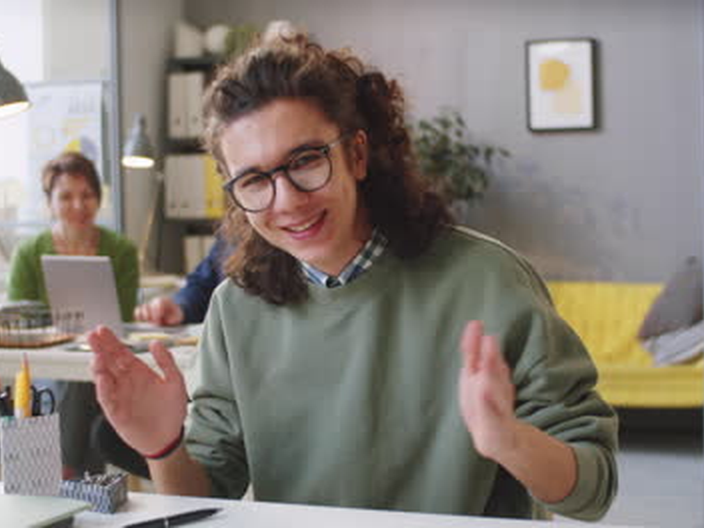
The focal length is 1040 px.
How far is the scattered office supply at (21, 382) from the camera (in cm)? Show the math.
Opposite edges: (24, 355), (24, 418)
Physical size ≈ 7.4 cm
Apparent size = 418 - 355 = 63 px
Distance from the camera = focal length × physical size / apparent size = 1040 × 7.4 / 63 = 122.2 cm
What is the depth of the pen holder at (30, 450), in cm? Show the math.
Opposite edges: (32, 416), (32, 495)
Physical size ≈ 9.4 cm
Apparent size = 495 - 416 = 79 px
Distance from the camera = focal length × physical size / apparent size = 1040 × 9.4 / 79 = 123.7 cm
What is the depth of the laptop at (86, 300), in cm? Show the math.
Opposite edges: (46, 296), (118, 296)
Physical size ≈ 21.2 cm
Apparent size = 118 - 46 = 72 px
Distance from the camera = focal length × physical size / apparent size = 1040 × 21.2 / 72 = 306.2 cm
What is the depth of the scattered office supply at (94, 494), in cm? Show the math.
Opposite edges: (60, 494), (127, 490)
Physical size ≈ 8.1 cm
Apparent size = √((127 - 60)² + (494 - 490)²) = 67 px
Distance from the camera = focal length × physical size / apparent size = 1040 × 8.1 / 67 = 125.7 cm
